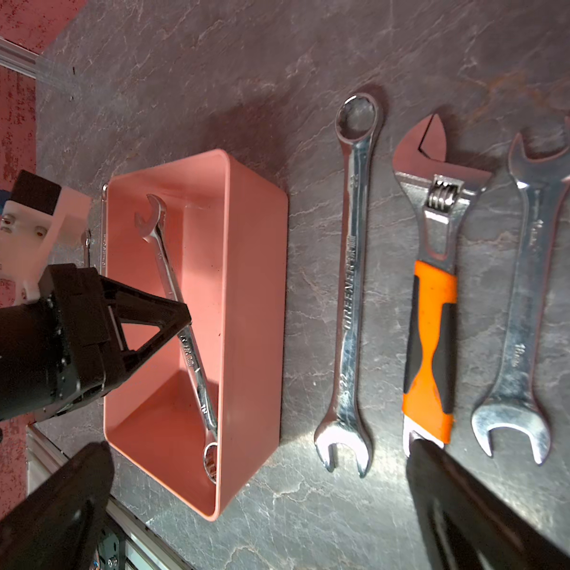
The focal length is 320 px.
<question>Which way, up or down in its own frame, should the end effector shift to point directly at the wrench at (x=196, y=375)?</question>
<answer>down</answer>
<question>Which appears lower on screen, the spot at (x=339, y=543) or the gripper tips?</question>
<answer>the spot at (x=339, y=543)</answer>
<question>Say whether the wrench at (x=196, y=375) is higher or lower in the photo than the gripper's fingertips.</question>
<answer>higher</answer>
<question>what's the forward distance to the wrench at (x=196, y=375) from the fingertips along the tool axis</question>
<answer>approx. 0.140 metres</answer>
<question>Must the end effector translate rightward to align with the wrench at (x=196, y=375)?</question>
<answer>no</answer>
